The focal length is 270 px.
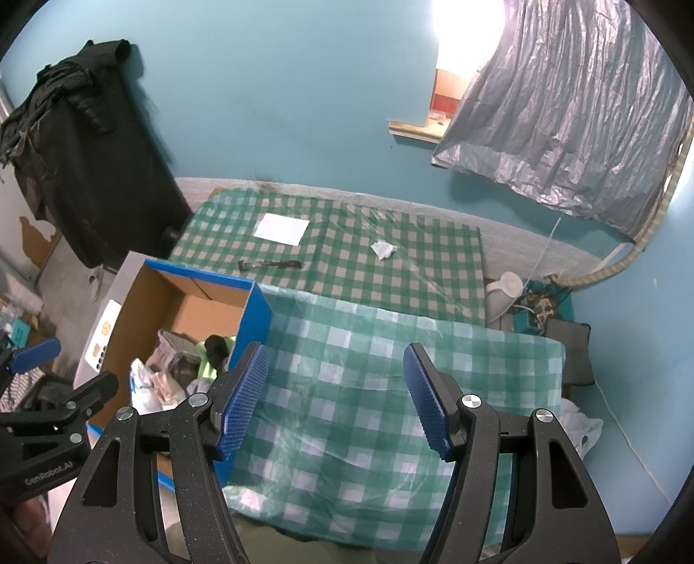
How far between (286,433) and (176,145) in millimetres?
1153

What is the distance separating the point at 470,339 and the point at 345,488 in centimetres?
30.9

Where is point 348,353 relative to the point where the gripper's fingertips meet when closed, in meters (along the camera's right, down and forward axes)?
(0.018, 0.075, 0.275)

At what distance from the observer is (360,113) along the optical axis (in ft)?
2.187

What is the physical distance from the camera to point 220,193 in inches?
41.11

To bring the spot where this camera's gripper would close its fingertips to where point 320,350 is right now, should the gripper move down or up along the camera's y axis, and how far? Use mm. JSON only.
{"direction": "down", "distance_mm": 72}

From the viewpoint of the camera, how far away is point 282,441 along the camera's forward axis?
1.107 feet

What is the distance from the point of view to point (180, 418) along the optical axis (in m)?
0.064

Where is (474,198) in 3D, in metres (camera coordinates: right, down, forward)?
(0.482, -0.289, 0.817)

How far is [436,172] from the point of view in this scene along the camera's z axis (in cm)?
78.1

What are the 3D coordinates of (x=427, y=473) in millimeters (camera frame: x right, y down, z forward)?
(135, 285, 304)

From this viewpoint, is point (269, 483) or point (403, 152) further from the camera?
point (403, 152)

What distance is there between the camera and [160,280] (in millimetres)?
413

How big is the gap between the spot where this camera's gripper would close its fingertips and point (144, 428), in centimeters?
9.4

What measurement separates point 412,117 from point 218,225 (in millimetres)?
810

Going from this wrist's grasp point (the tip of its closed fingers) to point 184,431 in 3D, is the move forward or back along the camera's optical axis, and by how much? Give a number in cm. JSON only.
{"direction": "back", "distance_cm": 7.0}

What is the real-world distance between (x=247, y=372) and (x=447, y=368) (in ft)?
1.229

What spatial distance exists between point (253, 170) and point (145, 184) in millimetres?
527

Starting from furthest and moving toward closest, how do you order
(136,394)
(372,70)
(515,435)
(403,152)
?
(403,152) > (372,70) > (136,394) > (515,435)

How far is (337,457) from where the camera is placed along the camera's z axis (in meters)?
0.326

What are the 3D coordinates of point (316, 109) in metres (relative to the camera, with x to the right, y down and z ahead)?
(-0.060, -0.517, 0.684)

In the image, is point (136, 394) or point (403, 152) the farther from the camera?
point (403, 152)

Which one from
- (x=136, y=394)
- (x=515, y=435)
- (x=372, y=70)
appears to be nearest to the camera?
(x=515, y=435)

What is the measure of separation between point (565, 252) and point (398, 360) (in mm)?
1038

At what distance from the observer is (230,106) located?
70.8cm

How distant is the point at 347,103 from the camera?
649 millimetres
